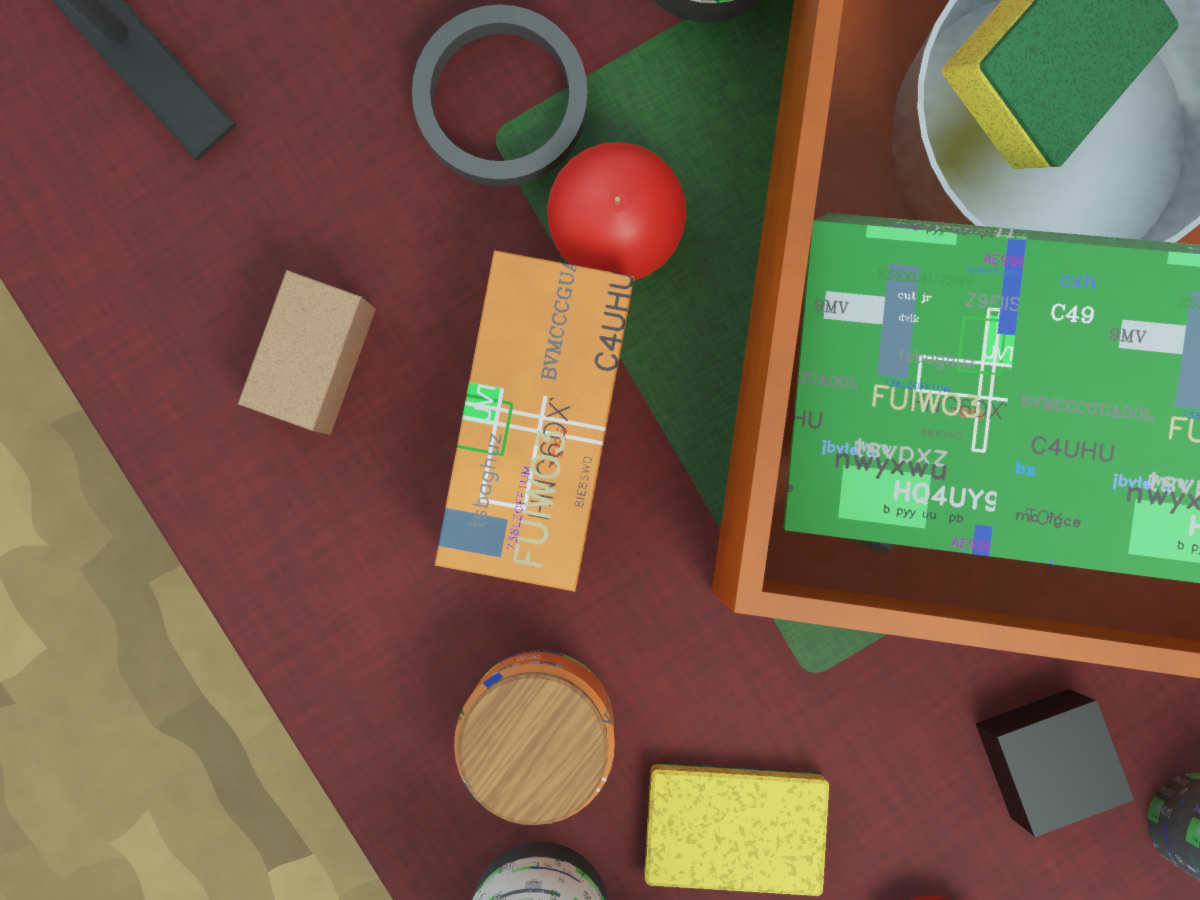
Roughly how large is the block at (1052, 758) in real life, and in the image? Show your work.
True size ≈ 6.9 cm
Edges: (1032, 702), (1076, 821)
Size in pixels = sqrt((1076 - 1032)^2 + (821 - 702)^2) = 127 px
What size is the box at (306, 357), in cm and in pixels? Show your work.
True size ≈ 7.4 cm
Edges: (284, 419), (332, 286)
Size in pixels = sqrt((332 - 284)^2 + (419 - 286)^2) = 141 px
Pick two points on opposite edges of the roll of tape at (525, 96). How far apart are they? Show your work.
True size ≈ 9.5 cm
Edges: (412, 96), (587, 96)
Size in pixels = 587 - 412 = 175 px
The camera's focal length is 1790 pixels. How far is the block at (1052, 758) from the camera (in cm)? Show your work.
Distance = focal length * true size / size in pixels = 1790 * 6.9 / 127 = 97.3 cm
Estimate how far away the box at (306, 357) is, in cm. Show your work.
Distance = focal length * true size / size in pixels = 1790 * 7.4 / 141 = 93.9 cm
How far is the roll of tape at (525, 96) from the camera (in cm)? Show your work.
Distance = focal length * true size / size in pixels = 1790 * 9.5 / 175 = 97.2 cm
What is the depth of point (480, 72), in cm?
100.0
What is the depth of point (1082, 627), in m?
0.943
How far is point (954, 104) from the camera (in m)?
0.992
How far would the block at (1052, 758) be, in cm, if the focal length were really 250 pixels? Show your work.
Distance = focal length * true size / size in pixels = 250 * 6.9 / 127 = 13.6 cm
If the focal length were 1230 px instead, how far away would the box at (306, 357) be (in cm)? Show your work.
Distance = focal length * true size / size in pixels = 1230 * 7.4 / 141 = 64.6 cm
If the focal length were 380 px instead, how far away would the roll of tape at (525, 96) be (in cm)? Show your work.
Distance = focal length * true size / size in pixels = 380 * 9.5 / 175 = 20.6 cm
